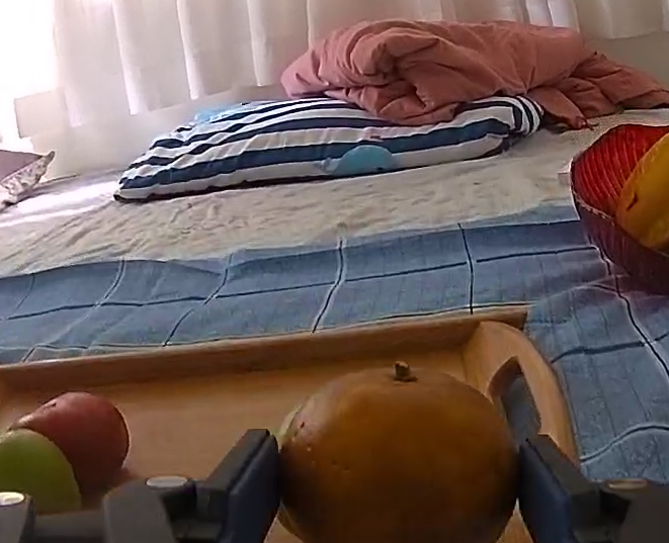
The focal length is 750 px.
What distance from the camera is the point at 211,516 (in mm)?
101

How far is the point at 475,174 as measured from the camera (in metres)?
1.058

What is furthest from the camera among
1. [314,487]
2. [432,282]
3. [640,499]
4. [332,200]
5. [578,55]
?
[578,55]

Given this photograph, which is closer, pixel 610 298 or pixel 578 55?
pixel 610 298

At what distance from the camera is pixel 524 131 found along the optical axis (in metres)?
1.224

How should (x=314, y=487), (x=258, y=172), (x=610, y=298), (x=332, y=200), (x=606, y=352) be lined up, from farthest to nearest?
(x=258, y=172)
(x=332, y=200)
(x=610, y=298)
(x=606, y=352)
(x=314, y=487)

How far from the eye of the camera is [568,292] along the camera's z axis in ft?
1.694

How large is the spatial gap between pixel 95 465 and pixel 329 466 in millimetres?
245

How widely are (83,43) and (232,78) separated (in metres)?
0.404

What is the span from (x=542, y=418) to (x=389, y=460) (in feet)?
0.623

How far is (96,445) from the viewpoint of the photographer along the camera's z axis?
34.1 cm

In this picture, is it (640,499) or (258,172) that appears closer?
(640,499)

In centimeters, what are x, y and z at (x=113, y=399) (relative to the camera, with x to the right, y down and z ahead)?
(-14.0, 8.0, 45.8)

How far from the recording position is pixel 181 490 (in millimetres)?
102

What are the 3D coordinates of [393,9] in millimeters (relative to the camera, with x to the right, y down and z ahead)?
(131, -614, 1695)

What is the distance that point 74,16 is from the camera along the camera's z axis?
5.765ft

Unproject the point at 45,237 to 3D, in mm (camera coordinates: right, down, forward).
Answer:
(-462, -54, 1143)

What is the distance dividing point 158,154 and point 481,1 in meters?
0.852

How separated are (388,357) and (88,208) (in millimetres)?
1056

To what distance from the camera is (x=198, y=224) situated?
1.022 m

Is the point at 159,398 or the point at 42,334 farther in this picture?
the point at 42,334

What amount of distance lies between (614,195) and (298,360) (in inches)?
11.30

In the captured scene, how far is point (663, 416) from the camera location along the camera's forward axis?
0.327 meters
